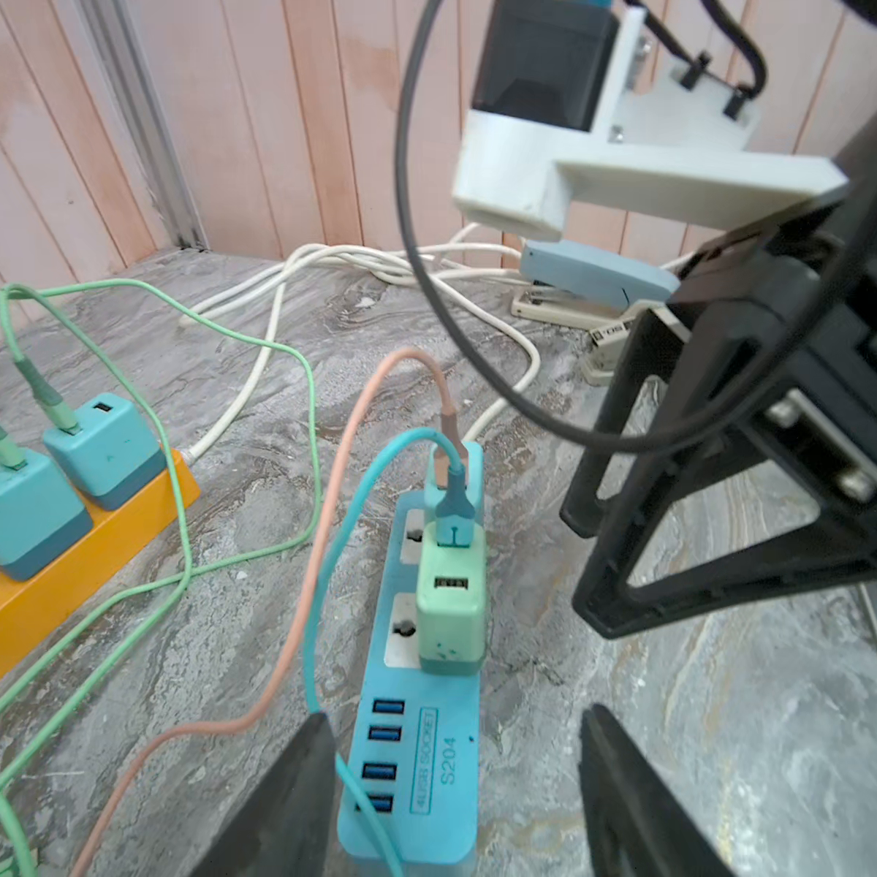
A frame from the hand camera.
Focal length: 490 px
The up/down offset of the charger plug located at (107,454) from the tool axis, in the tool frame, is 3 cm down.
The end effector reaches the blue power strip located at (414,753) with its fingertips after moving 2 cm left, 9 cm down and 5 cm forward.
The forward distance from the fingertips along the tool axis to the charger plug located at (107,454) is 16 cm.
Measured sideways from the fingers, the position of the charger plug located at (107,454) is 18 cm left.
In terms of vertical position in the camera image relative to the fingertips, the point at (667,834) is further down.
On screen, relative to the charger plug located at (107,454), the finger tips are lower.
